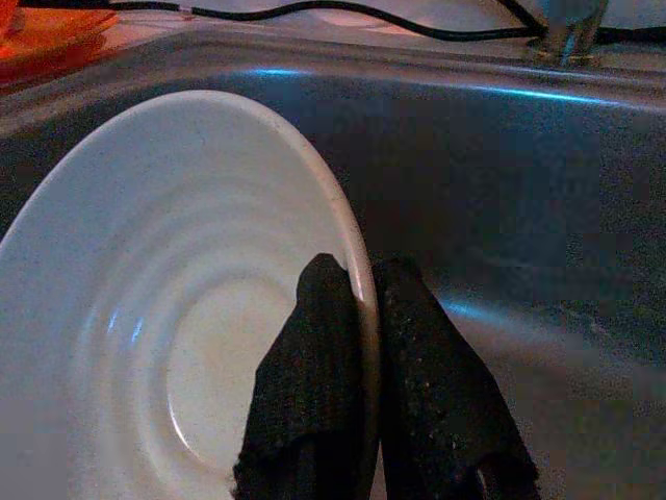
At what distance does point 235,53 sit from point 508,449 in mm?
286

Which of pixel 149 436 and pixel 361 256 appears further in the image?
pixel 149 436

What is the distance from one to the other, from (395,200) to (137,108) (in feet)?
0.60

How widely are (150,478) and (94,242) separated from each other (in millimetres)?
87

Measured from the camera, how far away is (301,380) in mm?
61

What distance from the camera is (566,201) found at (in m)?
0.24

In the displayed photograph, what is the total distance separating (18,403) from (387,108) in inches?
8.79

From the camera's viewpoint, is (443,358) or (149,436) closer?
(443,358)

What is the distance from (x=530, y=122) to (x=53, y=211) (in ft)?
0.75

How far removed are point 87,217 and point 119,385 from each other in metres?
0.06

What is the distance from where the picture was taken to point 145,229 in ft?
0.51

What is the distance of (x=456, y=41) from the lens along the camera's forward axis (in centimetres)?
28.2

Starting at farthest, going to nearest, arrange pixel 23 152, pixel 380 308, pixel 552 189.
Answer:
pixel 552 189, pixel 23 152, pixel 380 308

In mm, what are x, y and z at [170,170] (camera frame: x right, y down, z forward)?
(-57, -25, 143)

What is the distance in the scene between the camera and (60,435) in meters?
0.15

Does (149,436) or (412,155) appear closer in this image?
(149,436)

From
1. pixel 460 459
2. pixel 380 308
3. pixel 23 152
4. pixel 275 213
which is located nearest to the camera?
pixel 460 459

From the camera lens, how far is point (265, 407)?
6.2 centimetres

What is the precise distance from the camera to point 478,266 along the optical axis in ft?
0.95

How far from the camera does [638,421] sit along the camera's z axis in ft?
0.84

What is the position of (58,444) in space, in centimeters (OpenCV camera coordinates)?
(-9.9, 7.2, 14.7)

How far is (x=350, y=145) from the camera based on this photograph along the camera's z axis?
26.8 centimetres

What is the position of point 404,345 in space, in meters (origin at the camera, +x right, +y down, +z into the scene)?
(0.011, 0.017, 0.068)
